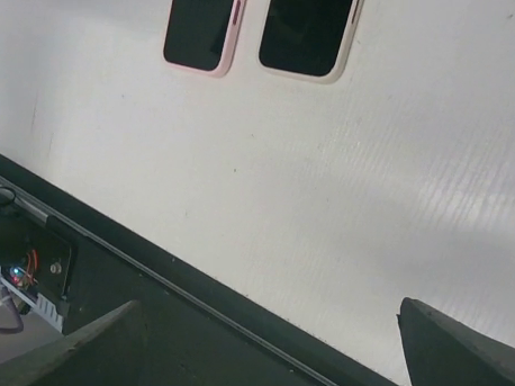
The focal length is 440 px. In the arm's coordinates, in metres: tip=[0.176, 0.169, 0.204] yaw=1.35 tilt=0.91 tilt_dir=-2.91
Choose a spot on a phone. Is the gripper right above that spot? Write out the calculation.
Phone: at (206, 7)
Going straight down, the gripper lands at: (407, 257)
Offset right in the picture ≈ -0.174 m
Offset up in the picture ≈ 0.210 m
Picture right, in the arm's axes = (cos(yaw), sin(yaw)) = (cos(1.35), sin(1.35)) = (0.219, 0.976)
Picture up, in the arm's axes = (-sin(yaw), cos(yaw)) = (-0.976, 0.219)
Move = offset right × picture right + offset up × picture up = -0.174 × (0.219, 0.976) + 0.210 × (-0.976, 0.219) = (-0.243, -0.124) m
Goal = tip + move = (0.176, 0.169) + (-0.243, -0.124) = (-0.067, 0.045) m
Length of the move = √((-0.243)² + (-0.124)²) = 0.273 m
Lined up (within 0.02 m)? 0.273 ≥ 0.02, so no
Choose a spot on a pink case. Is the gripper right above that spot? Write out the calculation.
Pink case: at (216, 72)
Going straight down, the gripper lands at: (407, 257)
Offset right in the picture ≈ -0.165 m
Offset up in the picture ≈ 0.154 m
Picture right, in the arm's axes = (cos(yaw), sin(yaw)) = (cos(1.35), sin(1.35)) = (0.219, 0.976)
Picture up, in the arm's axes = (-sin(yaw), cos(yaw)) = (-0.976, 0.219)
Move = offset right × picture right + offset up × picture up = -0.165 × (0.219, 0.976) + 0.154 × (-0.976, 0.219) = (-0.186, -0.127) m
Goal = tip + move = (0.176, 0.169) + (-0.186, -0.127) = (-0.010, 0.042) m
Length of the move = √((-0.186)² + (-0.127)²) = 0.225 m
Lined up (within 0.02 m)? 0.225 ≥ 0.02, so no
